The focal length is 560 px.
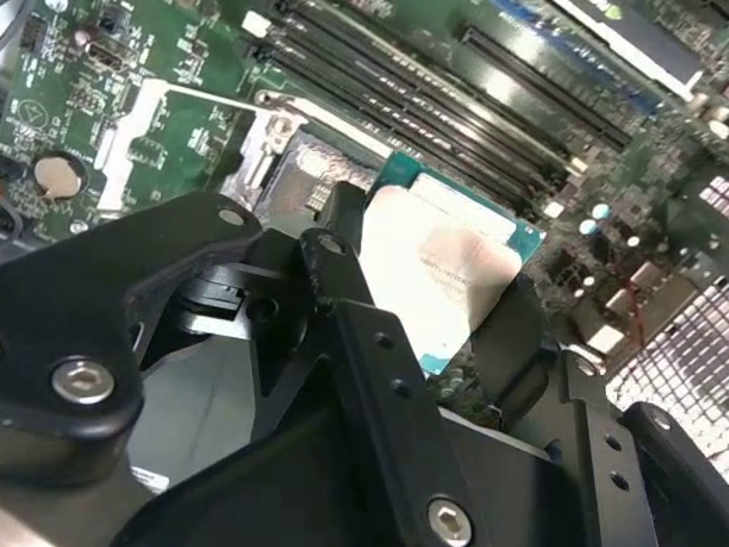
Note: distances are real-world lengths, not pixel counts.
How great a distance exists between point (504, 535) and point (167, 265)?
2.46 inches

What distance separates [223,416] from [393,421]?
0.675ft

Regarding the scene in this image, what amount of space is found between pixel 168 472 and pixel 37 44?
0.602 ft

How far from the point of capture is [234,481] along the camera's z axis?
0.209 feet

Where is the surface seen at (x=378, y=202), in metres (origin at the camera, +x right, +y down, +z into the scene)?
(0.003, -0.017, 0.134)

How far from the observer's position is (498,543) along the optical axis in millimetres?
70

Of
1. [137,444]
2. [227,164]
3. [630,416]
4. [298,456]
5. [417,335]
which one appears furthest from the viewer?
[227,164]

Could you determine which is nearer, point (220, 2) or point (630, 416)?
point (630, 416)

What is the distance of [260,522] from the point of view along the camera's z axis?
0.199 ft

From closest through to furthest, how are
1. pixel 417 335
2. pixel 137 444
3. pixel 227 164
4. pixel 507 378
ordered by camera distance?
pixel 507 378, pixel 417 335, pixel 137 444, pixel 227 164

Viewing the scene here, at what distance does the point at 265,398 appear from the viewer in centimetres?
10.3

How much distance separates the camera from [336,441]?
0.075m

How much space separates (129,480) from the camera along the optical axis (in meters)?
0.064

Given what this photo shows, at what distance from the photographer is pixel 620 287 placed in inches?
10.87

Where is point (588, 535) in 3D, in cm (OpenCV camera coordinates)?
(3.0, 3.5, 7.1)

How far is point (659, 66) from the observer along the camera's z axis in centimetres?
16.8

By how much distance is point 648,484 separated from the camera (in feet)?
0.337

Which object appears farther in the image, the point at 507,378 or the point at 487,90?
the point at 487,90

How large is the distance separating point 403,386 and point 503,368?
0.201 feet

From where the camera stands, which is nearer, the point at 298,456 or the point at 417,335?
the point at 298,456

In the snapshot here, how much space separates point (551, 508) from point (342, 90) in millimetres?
199

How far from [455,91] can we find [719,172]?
0.128 metres

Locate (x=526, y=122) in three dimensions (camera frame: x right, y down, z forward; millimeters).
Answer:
(73, -68, 247)
